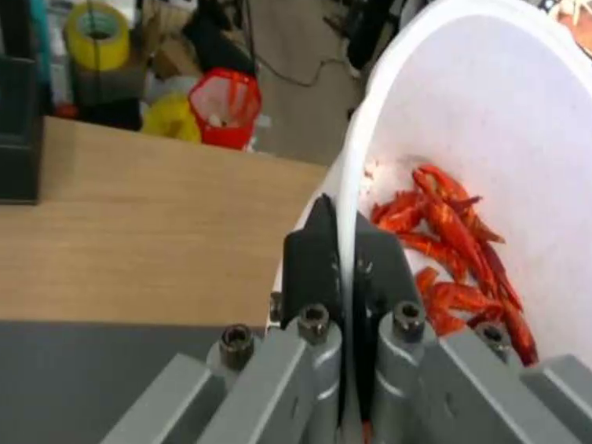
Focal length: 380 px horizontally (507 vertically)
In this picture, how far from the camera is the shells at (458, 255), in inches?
The camera is 8.4 inches from the shells at (458, 255).
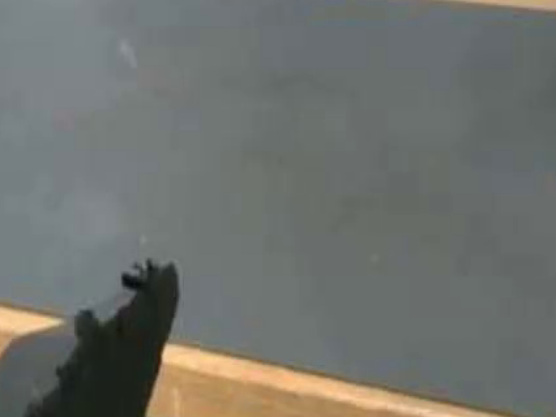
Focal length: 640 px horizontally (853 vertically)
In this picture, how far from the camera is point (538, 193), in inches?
The camera is 12.8 inches from point (538, 193).
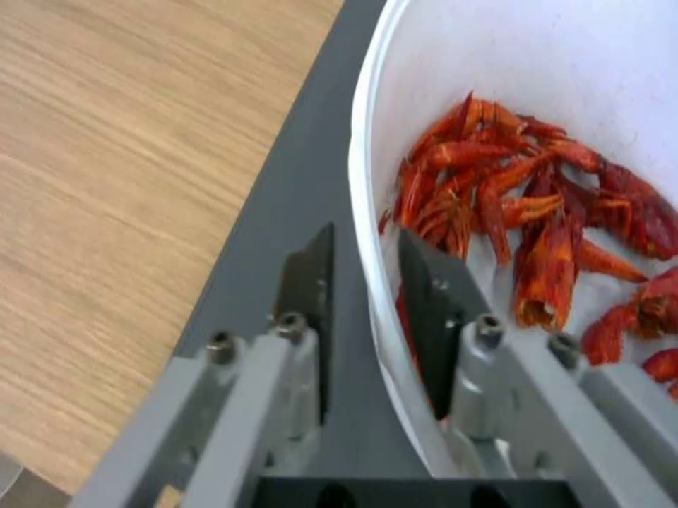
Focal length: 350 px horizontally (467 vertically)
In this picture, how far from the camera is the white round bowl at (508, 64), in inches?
The camera is 7.7 inches from the white round bowl at (508, 64).
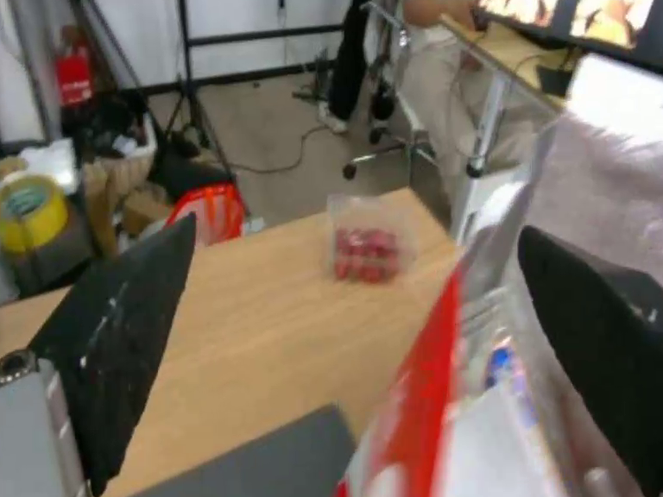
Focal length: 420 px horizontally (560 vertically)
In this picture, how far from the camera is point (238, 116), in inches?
The camera is 105.5 inches from point (238, 116).
